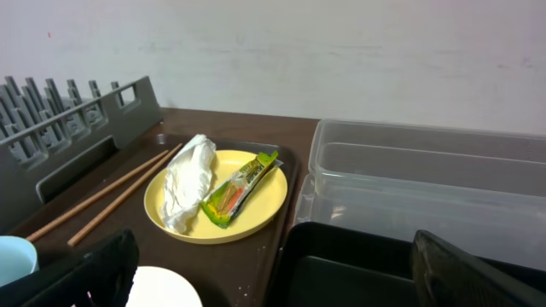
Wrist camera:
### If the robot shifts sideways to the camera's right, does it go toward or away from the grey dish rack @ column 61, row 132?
away from

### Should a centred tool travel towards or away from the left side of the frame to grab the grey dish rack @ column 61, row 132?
towards

